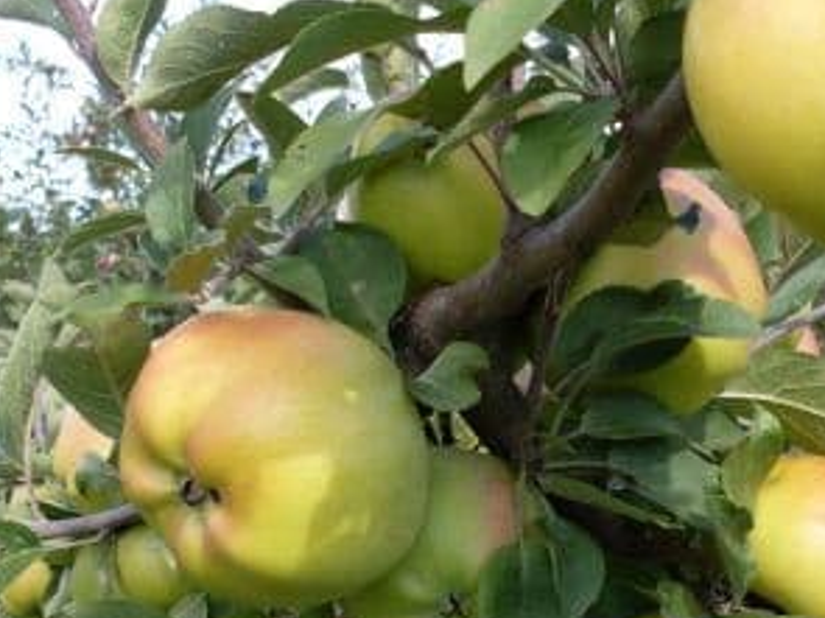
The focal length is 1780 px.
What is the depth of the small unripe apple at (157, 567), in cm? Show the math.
Edges: (124, 531), (167, 609)
Physical size ≈ 4.4 cm
Size in the image = √((167 - 124)² + (609 - 531)²) = 89 px
Distance = focal length · physical size / size in the image = 1780 · 4.4 / 89 = 88.0 cm
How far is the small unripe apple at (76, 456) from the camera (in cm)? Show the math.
Edges: (112, 438), (66, 495)
Physical size ≈ 4.1 cm
Size in the image = √((112 - 66)² + (495 - 438)²) = 73 px
Distance = focal length · physical size / size in the image = 1780 · 4.1 / 73 = 100.0 cm
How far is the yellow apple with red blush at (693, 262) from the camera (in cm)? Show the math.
Edges: (750, 241), (632, 384)
Physical size ≈ 8.2 cm
Size in the image = √((750 - 632)² + (384 - 241)²) = 185 px
Distance = focal length · physical size / size in the image = 1780 · 8.2 / 185 = 78.9 cm
